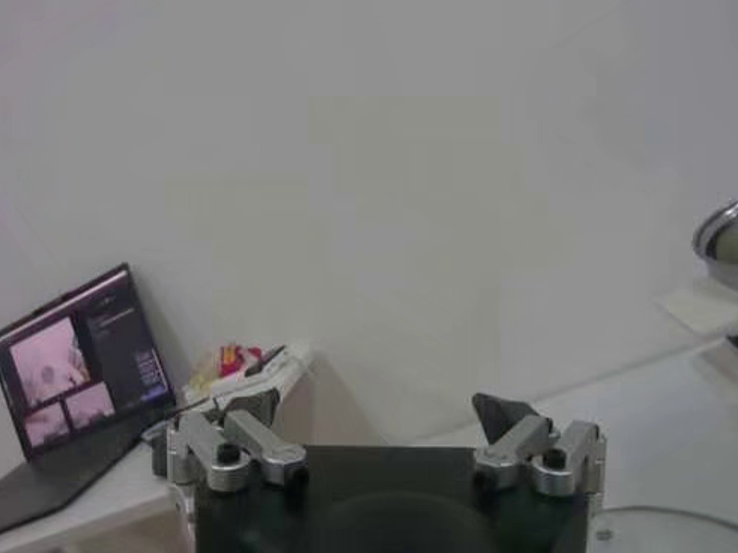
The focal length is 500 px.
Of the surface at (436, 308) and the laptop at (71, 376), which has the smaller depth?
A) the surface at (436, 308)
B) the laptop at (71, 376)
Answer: A
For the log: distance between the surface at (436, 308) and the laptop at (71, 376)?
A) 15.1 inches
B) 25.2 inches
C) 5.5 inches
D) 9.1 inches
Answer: B
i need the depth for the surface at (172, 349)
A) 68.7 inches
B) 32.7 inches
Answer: B
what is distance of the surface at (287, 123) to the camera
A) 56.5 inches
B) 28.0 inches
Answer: B
